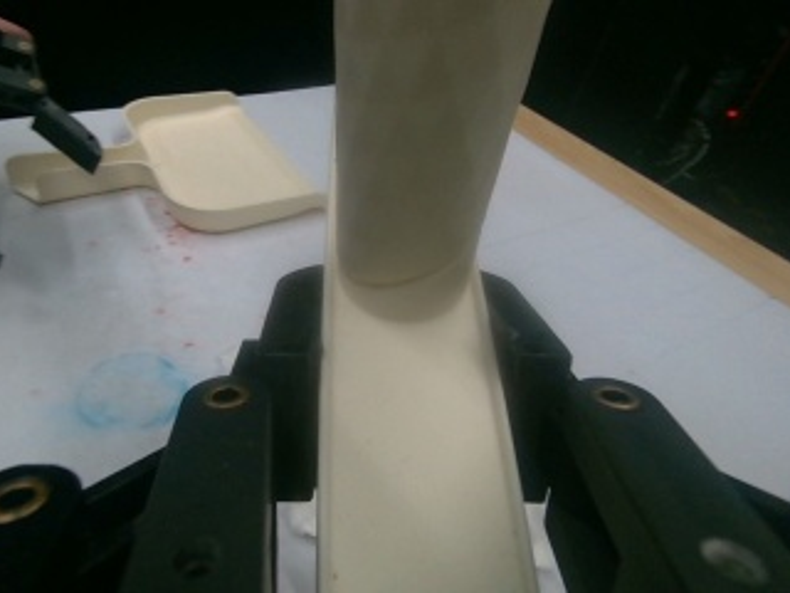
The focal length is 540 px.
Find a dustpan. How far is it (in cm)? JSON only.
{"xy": [196, 154], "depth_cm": 40.8}
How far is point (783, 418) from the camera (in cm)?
27.8
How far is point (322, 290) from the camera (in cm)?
9.7
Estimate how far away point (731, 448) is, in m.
0.259
